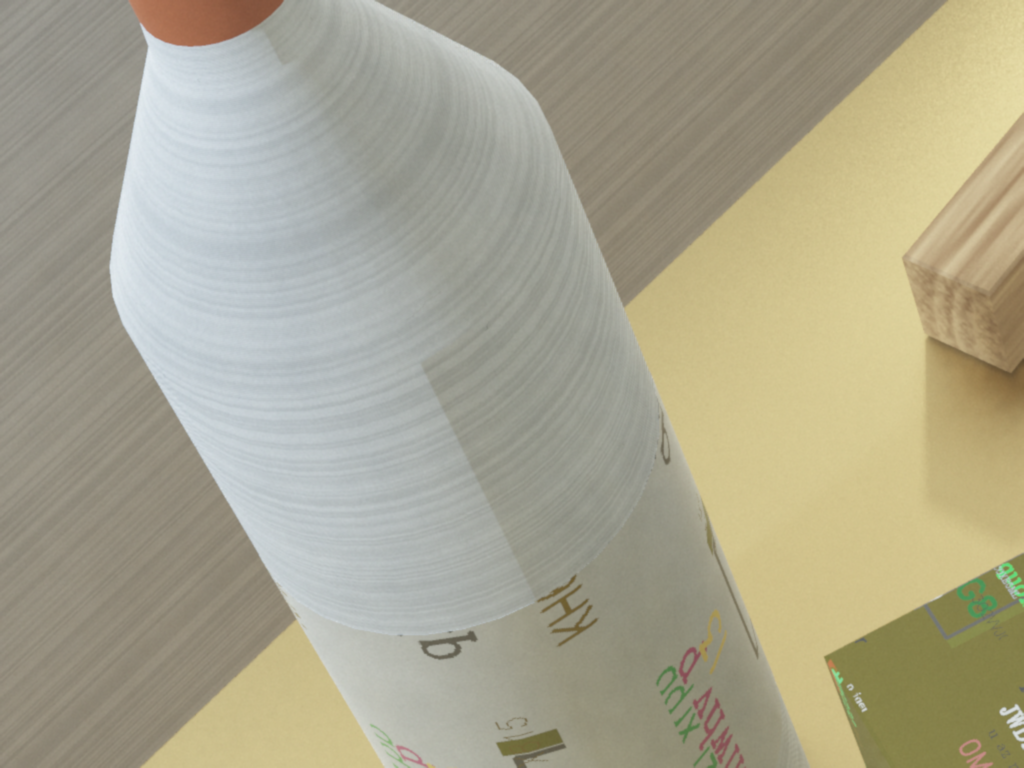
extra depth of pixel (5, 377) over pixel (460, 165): 50 centimetres.
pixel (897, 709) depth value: 63 centimetres.
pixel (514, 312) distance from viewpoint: 61 centimetres.
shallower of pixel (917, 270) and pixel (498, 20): Pixel (917, 270).
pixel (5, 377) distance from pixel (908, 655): 53 centimetres.
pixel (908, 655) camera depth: 64 centimetres.
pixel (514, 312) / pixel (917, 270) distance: 26 centimetres.
